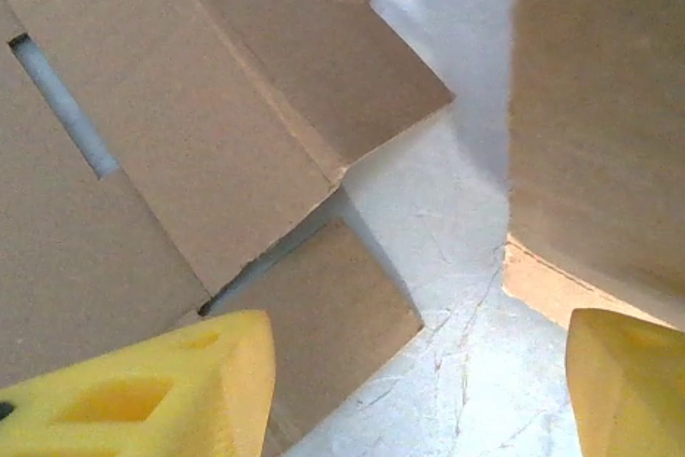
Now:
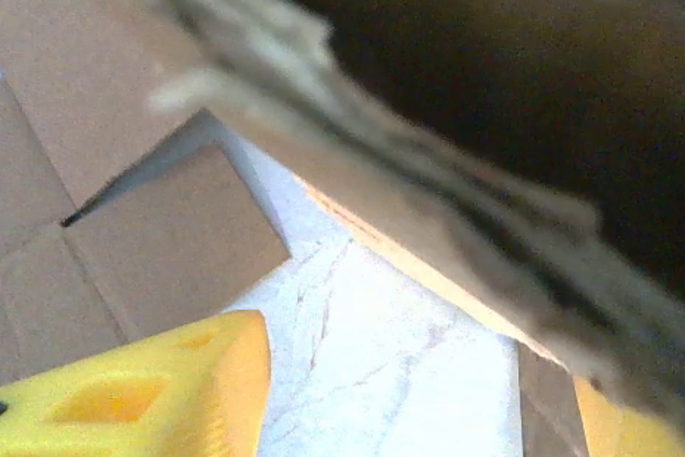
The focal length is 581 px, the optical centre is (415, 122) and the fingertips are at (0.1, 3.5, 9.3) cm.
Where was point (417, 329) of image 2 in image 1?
[553, 386]
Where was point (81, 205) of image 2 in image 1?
[216, 293]
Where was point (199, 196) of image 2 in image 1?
[331, 273]
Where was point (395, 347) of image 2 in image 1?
[534, 406]
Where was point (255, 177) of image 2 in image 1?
[380, 249]
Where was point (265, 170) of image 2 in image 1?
[391, 240]
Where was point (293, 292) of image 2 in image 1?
[430, 361]
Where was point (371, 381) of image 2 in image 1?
[516, 443]
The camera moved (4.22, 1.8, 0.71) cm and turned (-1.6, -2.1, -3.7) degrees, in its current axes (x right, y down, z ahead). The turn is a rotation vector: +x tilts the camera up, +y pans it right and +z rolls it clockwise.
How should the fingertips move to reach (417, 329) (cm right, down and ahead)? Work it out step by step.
In image 1: (553, 386)
Lens distortion: small
With the camera's turn undone = (553, 386) rotated by (1.6, 2.1, 3.7) degrees = (557, 378)
Shift in x = 557 - 417 = 140 px
Pixels from centre = 557 - 415 = 142 px
Depth = (focal length · move right - pixels from centre · move ahead) / shift = (581 · 4.22 - 142 · 0.71) / 140 = (2451.82 - 100.82) / 140 = 2351 / 140 = 16.8 cm
Right of the camera = (x - centre x) · depth / focal length = (417 - 415) · 16.8 / 581 = 0.1 cm
Down from the camera = (y - centre y) · depth / focal length = (329 - 122) · 16.8 / 581 = 6.0 cm
Offset = (right, down, depth) - fingertips = (0.1, 6.0, 16.8) - (0.1, 3.5, 9.3) = (0.0, 2.5, 7.5) cm
Between the fingers? no
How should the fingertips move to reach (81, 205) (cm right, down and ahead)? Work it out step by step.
In image 1: (216, 293)
Lens distortion: small
With the camera's turn undone = (216, 293) rotated by (1.6, 2.1, 3.7) degrees = (231, 261)
Shift in x = 231 - 81 = 150 px
Pixels from centre = 231 - 415 = -184 px
Depth = (focal length · move right - pixels from centre · move ahead) / shift = (581 · 4.22 - (-184) · 0.71) / 150 = (2451.82 - (-130.64)) / 150 = 2582.46 / 150 = 17.2 cm
Right of the camera = (x - centre x) · depth / focal length = (81 - 415) · 17.2 / 581 = -9.9 cm
Down from the camera = (y - centre y) · depth / focal length = (205 - 122) · 17.2 / 581 = 2.5 cm
Offset = (right, down, depth) - fingertips = (-9.9, 2.5, 17.2) - (0.1, 3.5, 9.3) = (-10.0, -1.0, 7.9) cm
Between the fingers? no
